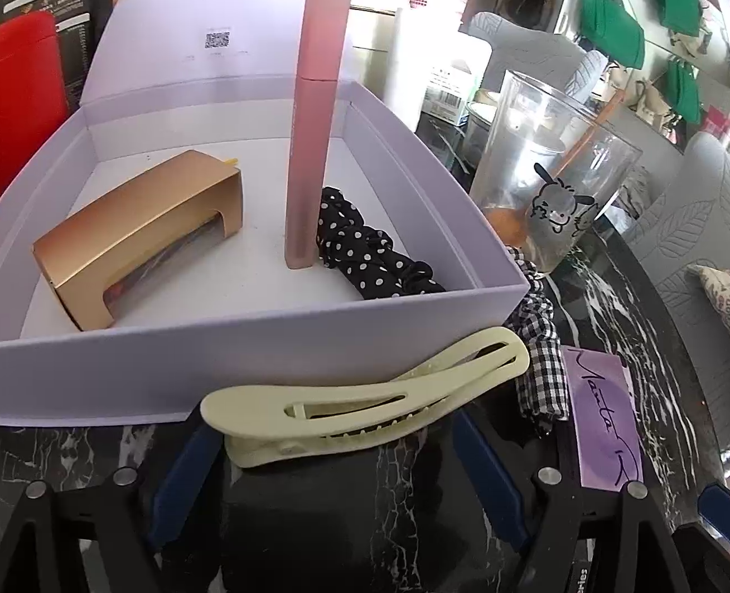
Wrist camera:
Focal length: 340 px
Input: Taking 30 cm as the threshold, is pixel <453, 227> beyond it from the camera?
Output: Nope
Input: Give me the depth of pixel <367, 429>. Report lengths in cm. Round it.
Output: 11
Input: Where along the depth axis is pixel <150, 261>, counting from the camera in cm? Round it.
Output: 13
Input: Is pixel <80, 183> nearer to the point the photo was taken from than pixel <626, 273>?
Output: Yep
